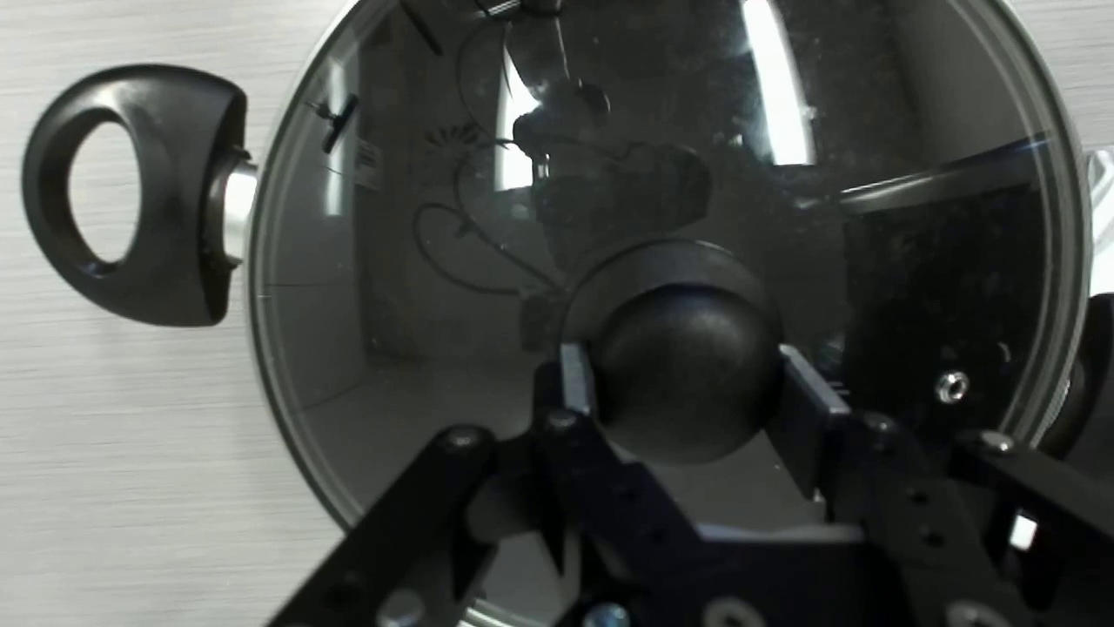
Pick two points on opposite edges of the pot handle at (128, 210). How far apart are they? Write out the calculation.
Physical span: about 7.9 cm
Edge pixels: (115, 312), (148, 65)
Span in the image = sqrt((148 - 115)^2 + (312 - 65)^2) = 249 px
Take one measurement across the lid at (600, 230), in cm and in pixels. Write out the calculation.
Physical span: about 24.6 cm
Edge pixels: (250, 275), (1077, 171)
Span in the image = sqrt((1077 - 250)^2 + (275 - 171)^2) = 834 px
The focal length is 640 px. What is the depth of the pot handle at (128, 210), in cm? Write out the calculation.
Depth = focal length * physical span / span in the image = 640 * 7.9 / 249 = 20.3 cm
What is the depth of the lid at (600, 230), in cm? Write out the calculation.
Depth = focal length * physical span / span in the image = 640 * 24.6 / 834 = 18.9 cm
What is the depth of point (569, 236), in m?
0.19
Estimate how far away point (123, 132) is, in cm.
29.6
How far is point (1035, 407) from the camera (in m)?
0.20
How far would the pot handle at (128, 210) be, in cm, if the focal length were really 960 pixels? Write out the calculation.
Depth = focal length * physical span / span in the image = 960 * 7.9 / 249 = 30.5 cm
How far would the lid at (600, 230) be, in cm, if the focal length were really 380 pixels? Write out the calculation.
Depth = focal length * physical span / span in the image = 380 * 24.6 / 834 = 11.2 cm
